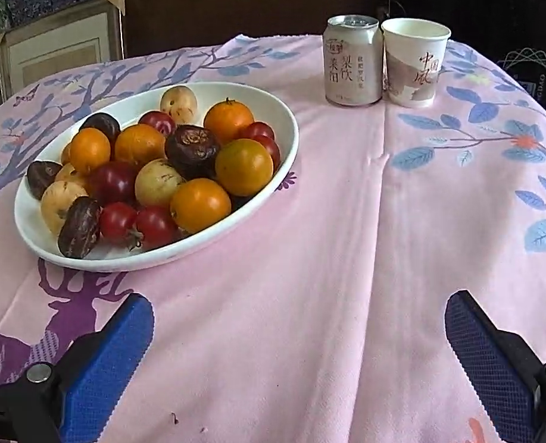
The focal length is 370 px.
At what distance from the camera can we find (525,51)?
838 mm

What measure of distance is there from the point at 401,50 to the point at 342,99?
0.082 m

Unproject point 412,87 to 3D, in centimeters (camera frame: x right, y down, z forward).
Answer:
(14.1, -13.5, 33.6)

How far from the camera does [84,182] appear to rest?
264mm

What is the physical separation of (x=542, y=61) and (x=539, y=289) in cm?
109.2

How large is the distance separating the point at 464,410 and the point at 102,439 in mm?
186

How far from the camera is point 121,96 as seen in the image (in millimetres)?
467

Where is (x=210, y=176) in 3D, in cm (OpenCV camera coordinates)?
(-4.3, -3.0, 24.9)

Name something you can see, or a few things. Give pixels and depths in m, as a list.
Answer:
- white plate (281, 112): 0.311 m
- paper cup (415, 62): 0.312 m
- drink can (353, 60): 0.331 m

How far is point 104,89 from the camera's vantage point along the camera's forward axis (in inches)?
19.33

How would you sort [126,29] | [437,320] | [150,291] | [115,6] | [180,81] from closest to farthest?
[437,320] < [150,291] < [180,81] < [115,6] < [126,29]

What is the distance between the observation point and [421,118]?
1.079ft

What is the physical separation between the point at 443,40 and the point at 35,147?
487 mm

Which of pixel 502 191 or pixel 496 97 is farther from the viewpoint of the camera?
pixel 496 97

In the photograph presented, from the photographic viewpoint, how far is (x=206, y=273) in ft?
0.765

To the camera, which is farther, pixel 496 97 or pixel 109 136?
pixel 496 97

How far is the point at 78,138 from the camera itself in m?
0.255

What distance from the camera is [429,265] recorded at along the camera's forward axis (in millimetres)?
209
